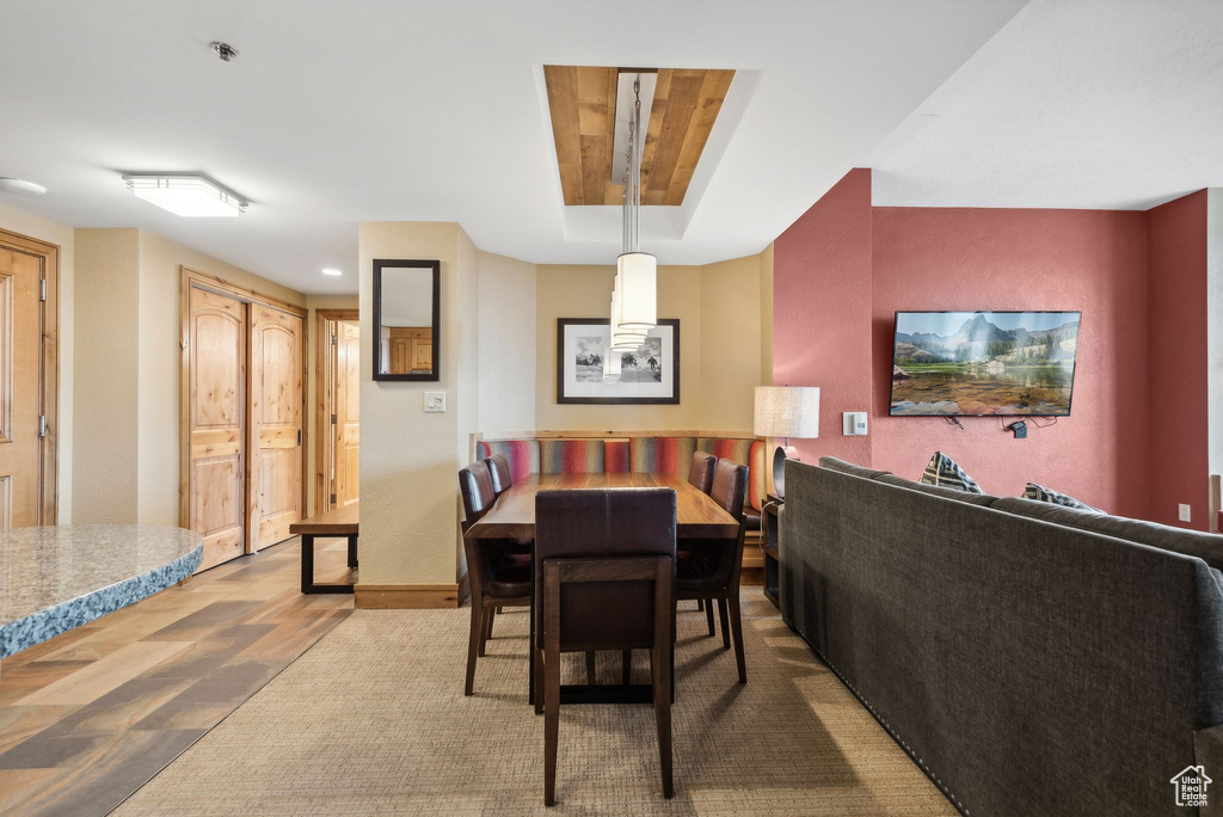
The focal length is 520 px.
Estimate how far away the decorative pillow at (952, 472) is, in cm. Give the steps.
Edges: (921, 477), (983, 493)
Actual size ≈ 26.0 cm
Size in pixels = √((983 − 921)² + (493 − 477)²) = 64 px
Depth = focal length × actual size / size in pixels = 520 × 26.0 / 64 = 211.2 cm
